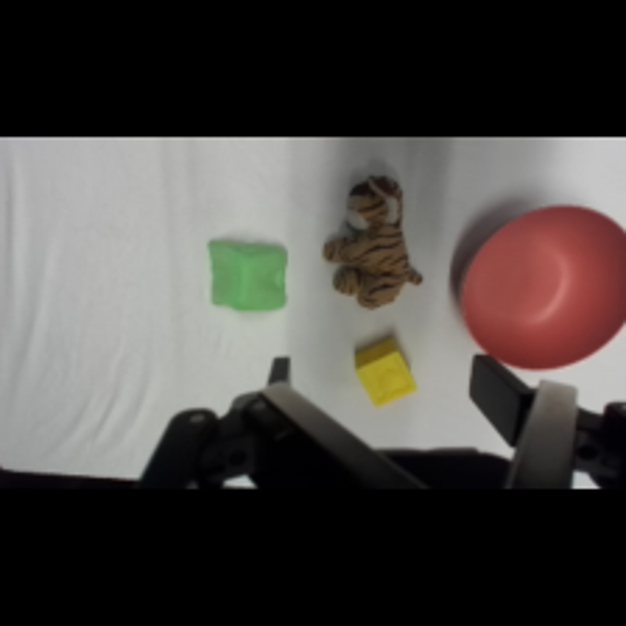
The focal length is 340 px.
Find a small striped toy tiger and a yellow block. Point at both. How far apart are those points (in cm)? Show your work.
Small striped toy tiger: at (373, 250), depth ≈ 35.1 cm
Yellow block: at (384, 373), depth ≈ 39.6 cm
Difference in the image plane ≈ 13.7 cm
Depth difference = 39.6 - 35.1 = 4.5 cm
Straight-line distance = √(difference in the image plane² + depth difference²) = √(13.7² + 4.5²) = 14.4 cm
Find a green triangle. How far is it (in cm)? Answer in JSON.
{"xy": [247, 275], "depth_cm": 38.4}
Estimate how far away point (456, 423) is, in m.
0.46
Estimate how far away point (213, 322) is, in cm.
45.1
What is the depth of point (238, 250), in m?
0.39
